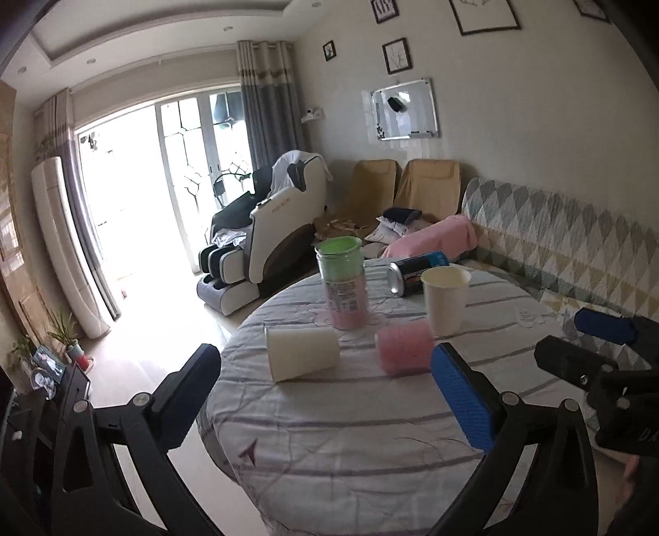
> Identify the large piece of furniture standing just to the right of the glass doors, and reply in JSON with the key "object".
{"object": "massage chair"}
> How far is the spot at <226, 139> from me, looking through this camera? No need to be exact.
about 250 cm
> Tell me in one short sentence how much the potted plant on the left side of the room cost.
The photo doesn't show what the plant cost, so I can't tell.
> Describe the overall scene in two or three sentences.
This is a bright living room with large glass doors, grey curtains and framed pictures on a pale wall. In front is a round table with a striped cloth, holding several cups and a can, with black robotic grippers reaching in around it. Seating with patterned and tan covers lines the wall behind the table.
> From where the camera is, is the dark can @ <414, 273> the more distant one compared to the cream paper cup @ <445, 298>? Answer yes or no.
yes
